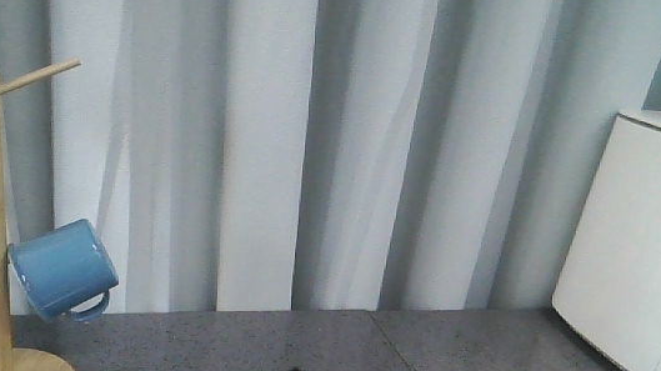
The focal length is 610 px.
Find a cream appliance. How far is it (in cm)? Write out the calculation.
Location: (620, 294)
Endpoints: (620, 114), (620, 366)
Size in the image = 366 - 114 = 252 px
Real size ≈ 30.7 cm
Depth = focal length · real size / size in the image = 610 · 30.7 / 252 = 74.3 cm
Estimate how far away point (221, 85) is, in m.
0.653
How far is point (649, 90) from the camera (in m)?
0.782
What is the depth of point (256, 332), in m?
0.723
